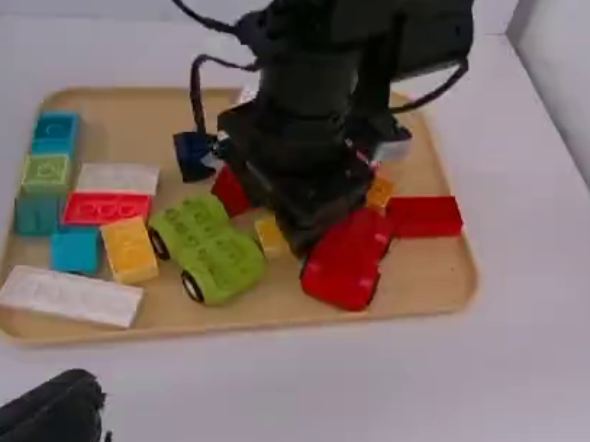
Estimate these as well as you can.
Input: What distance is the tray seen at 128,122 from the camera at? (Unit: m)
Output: 0.548 meters
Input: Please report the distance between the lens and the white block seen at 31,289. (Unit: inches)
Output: 16.3 inches
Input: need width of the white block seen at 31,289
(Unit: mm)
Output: 30 millimeters
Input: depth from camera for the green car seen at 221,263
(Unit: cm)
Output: 44.3 centimeters
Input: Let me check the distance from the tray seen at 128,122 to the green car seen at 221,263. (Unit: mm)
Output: 199 millimeters
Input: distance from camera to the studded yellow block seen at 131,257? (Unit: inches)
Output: 17.1 inches
